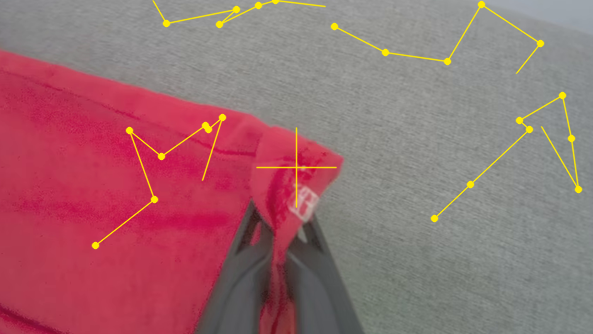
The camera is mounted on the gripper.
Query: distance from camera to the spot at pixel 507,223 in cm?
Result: 20.3 cm
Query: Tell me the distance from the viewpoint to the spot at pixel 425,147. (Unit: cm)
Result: 21.6 cm
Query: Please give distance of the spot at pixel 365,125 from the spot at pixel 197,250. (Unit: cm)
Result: 12.2 cm
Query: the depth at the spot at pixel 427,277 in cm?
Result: 18.9 cm
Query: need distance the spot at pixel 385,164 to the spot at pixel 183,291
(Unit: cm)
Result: 12.9 cm
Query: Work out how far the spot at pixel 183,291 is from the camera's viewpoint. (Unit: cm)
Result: 16.3 cm
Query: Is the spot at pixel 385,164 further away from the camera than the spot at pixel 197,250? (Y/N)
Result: Y
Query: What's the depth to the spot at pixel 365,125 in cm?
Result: 21.9 cm
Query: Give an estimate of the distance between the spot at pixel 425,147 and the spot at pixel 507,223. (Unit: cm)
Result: 5.9 cm
